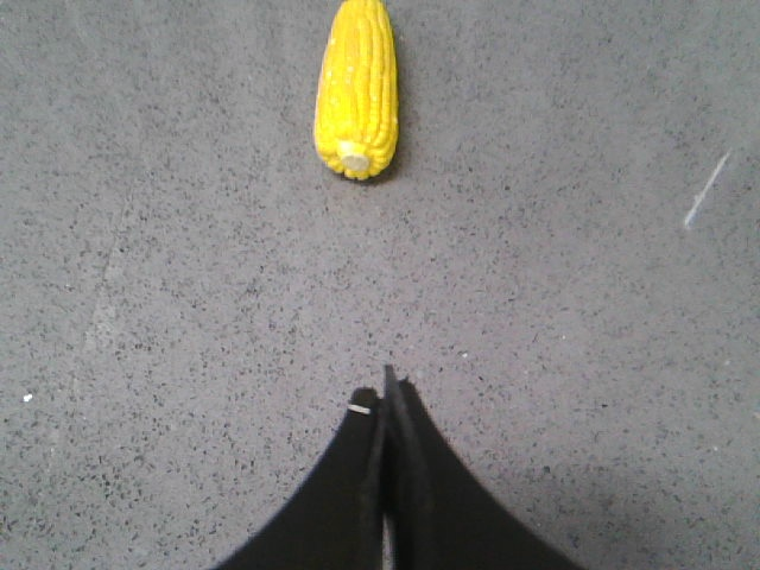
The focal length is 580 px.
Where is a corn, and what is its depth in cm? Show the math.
Pixel: (358, 94)
Endpoints: (318, 89), (397, 89)
Size in pixels = 397 - 318 = 79 px
Physical size: about 4.9 cm
Distance = focal length * physical size / size in pixels = 580 * 4.9 / 79 = 36.0 cm
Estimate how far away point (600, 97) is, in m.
0.414
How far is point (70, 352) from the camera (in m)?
0.308
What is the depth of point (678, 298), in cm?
32.4
